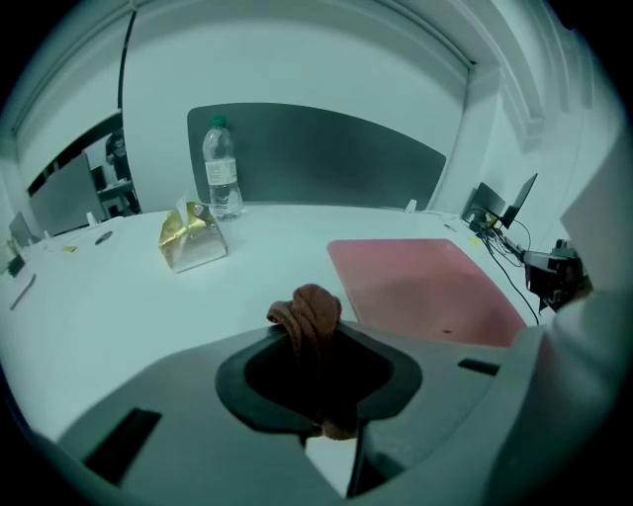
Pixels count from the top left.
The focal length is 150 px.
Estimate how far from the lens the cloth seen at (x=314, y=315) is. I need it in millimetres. 92
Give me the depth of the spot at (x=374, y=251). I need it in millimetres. 290
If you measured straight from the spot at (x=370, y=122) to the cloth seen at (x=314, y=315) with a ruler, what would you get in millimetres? 444
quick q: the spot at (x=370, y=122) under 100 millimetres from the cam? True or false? False
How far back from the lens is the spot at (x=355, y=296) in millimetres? 200
